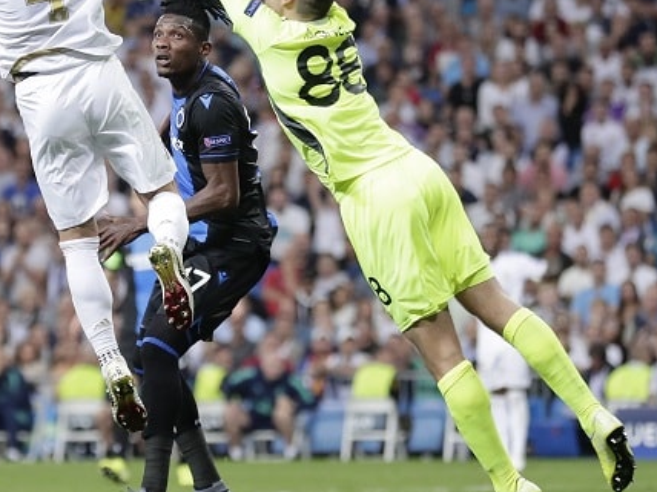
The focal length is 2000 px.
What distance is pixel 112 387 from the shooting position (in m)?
10.1

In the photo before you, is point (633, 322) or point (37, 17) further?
point (633, 322)

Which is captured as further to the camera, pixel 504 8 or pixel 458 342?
pixel 504 8

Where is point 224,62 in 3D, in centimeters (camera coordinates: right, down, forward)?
(-136, -242, 2618)

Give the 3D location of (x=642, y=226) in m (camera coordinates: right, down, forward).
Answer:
(3.58, -0.23, 22.81)

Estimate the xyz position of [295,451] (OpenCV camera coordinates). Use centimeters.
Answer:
(-38, 236, 2295)

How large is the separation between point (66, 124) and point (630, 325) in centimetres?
1259

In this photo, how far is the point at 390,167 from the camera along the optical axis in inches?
392

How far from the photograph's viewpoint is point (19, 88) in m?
10.6

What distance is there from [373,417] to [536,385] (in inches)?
74.6

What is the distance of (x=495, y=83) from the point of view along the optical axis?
81.6ft

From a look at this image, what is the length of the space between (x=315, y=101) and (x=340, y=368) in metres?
13.1

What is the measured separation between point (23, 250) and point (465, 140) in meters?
5.84

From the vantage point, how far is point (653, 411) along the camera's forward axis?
21222mm

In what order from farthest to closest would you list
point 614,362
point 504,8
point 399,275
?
point 504,8, point 614,362, point 399,275

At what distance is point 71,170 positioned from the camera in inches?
421

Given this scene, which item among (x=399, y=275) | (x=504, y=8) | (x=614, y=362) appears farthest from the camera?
(x=504, y=8)

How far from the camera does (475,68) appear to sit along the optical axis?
82.6 ft

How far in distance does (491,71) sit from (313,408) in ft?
16.9

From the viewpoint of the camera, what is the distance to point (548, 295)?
2124cm

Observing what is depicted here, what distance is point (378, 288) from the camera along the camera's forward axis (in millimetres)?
9942

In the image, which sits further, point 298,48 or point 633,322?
point 633,322

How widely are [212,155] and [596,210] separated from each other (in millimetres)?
12822
